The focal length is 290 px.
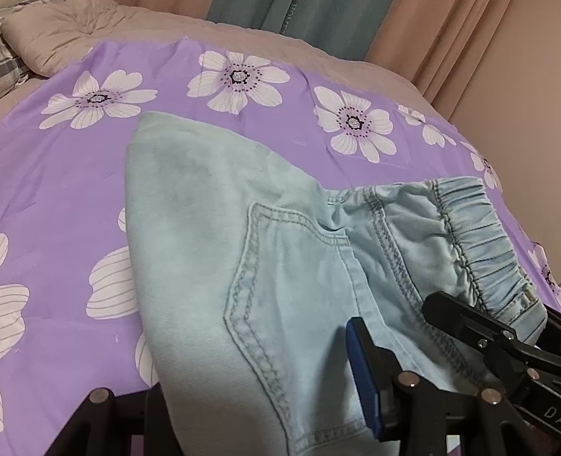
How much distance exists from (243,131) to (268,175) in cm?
38.3

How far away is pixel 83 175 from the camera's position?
0.29 metres

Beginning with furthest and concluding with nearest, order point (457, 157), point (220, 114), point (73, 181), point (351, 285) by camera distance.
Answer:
point (457, 157) → point (220, 114) → point (73, 181) → point (351, 285)

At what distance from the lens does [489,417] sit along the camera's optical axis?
47 millimetres

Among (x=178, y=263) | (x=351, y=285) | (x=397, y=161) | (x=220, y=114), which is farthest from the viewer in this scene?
(x=397, y=161)

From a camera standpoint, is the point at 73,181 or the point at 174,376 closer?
the point at 174,376

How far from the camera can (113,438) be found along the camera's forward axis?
5.0 cm

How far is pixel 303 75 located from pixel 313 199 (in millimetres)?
609

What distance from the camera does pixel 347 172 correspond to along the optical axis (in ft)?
1.61

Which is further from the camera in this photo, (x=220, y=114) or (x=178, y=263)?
(x=220, y=114)

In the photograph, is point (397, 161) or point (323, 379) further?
point (397, 161)

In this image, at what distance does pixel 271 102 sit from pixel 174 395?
1.972 feet

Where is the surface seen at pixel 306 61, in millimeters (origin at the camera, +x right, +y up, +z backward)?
(82, 601, -893)

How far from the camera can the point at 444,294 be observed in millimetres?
119

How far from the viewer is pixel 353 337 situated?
3.98 inches

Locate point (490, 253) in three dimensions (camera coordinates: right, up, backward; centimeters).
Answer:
(10.7, -1.1, -11.6)

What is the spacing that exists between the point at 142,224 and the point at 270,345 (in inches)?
2.57

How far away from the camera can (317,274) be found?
0.427 ft

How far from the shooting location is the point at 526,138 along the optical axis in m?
0.98

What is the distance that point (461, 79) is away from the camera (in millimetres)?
1286

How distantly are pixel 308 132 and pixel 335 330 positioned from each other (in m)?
0.48

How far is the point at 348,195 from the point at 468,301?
0.10 metres

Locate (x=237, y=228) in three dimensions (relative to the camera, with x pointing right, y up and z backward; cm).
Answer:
(-1.6, 0.0, -10.4)
